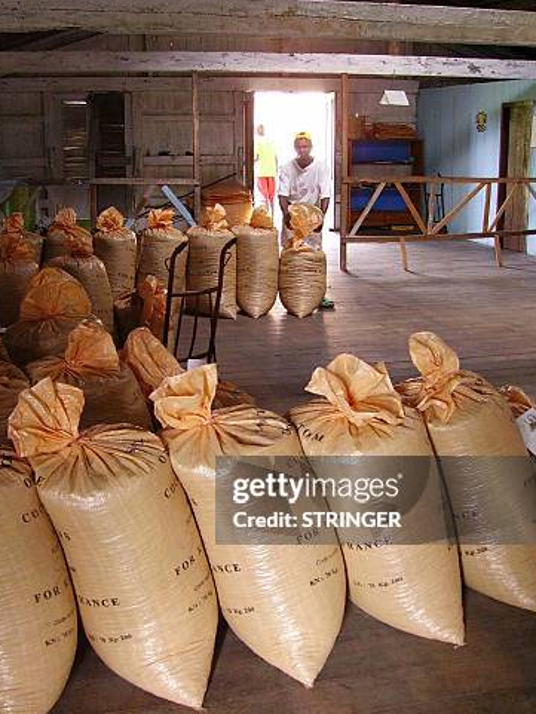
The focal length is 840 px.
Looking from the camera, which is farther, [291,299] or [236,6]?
[291,299]

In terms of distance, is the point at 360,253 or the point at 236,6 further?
the point at 360,253

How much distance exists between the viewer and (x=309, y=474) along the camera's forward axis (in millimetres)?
2039

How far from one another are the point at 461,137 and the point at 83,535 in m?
10.9

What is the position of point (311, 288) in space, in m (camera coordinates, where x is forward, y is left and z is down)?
(6.38, -0.33, -0.52)

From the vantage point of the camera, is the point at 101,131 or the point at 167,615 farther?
the point at 101,131

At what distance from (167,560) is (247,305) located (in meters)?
4.61

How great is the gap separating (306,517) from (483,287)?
623cm

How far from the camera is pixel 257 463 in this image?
75.3 inches

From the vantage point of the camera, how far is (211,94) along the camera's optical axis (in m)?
11.5

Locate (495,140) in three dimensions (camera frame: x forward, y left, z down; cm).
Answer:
(1092, -294, -281)

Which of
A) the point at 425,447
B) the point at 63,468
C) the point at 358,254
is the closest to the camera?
the point at 63,468

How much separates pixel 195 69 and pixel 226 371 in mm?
4950

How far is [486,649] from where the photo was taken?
2050mm

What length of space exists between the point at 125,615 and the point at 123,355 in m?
1.04

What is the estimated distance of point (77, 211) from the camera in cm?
1137

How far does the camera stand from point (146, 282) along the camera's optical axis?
161 inches

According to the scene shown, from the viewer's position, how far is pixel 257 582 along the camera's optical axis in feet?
6.35

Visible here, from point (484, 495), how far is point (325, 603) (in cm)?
52

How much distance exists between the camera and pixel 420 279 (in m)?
8.35

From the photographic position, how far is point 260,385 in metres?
4.50

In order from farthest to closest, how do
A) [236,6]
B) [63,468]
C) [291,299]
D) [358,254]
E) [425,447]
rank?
[358,254]
[291,299]
[236,6]
[425,447]
[63,468]

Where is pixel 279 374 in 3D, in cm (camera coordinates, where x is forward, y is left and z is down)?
(473, -7, 10)
